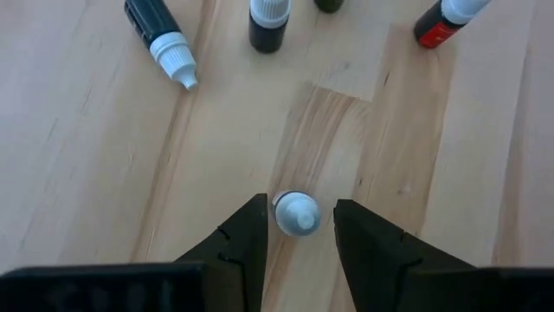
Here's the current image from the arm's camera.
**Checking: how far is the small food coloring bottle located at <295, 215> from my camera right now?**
About 104 millimetres.

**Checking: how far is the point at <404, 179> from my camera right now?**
About 153 millimetres.

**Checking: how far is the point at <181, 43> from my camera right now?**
About 131 millimetres.

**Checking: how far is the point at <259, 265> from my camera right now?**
About 80 millimetres.

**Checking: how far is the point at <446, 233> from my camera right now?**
About 153 millimetres.

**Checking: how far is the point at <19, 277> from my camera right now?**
About 34 millimetres.

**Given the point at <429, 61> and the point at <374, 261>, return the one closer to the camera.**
The point at <374, 261>.

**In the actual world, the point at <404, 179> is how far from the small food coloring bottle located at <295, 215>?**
About 80 millimetres.

